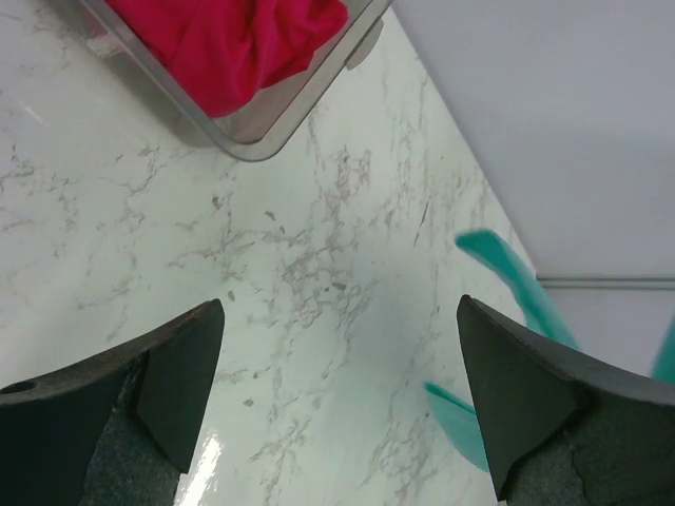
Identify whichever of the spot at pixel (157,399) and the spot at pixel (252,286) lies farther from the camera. The spot at pixel (252,286).
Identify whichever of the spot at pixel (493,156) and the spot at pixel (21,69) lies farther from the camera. The spot at pixel (493,156).
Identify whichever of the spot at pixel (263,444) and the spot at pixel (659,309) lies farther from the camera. The spot at pixel (659,309).
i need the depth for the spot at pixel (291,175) About 17.4 inches.
